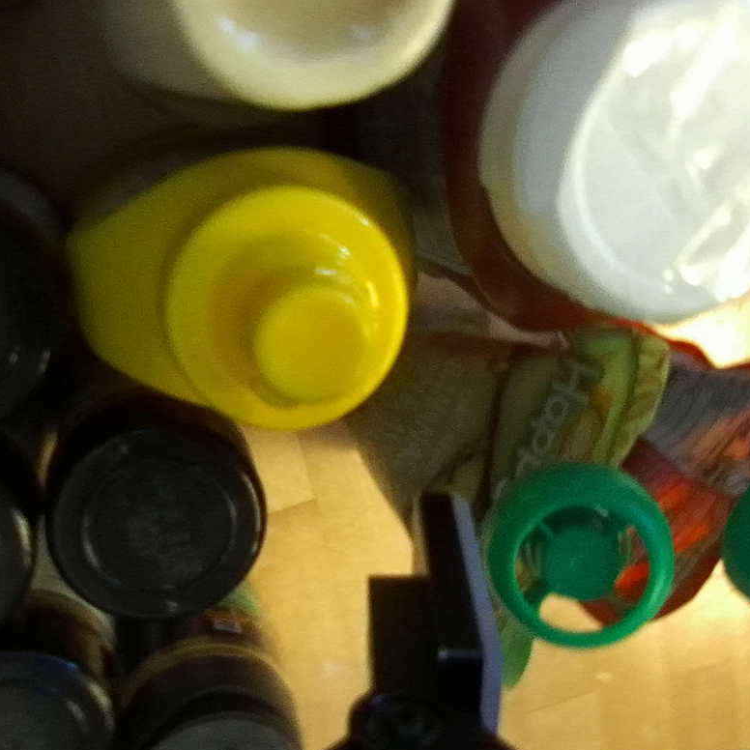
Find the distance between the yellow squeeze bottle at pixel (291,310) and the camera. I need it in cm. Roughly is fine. 15 cm.
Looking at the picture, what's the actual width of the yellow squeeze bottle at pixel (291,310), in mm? 47 mm.
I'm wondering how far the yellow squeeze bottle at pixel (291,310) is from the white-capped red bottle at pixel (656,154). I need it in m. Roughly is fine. 0.06 m.
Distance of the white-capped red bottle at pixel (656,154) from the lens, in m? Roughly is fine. 0.16 m.
